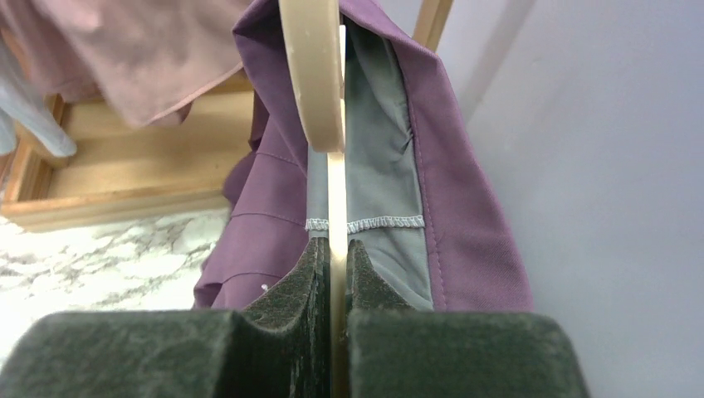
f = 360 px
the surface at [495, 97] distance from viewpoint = 532 millimeters.
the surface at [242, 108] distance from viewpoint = 602 millimeters.
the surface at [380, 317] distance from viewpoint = 33 millimeters.
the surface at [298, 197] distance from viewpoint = 257 millimeters.
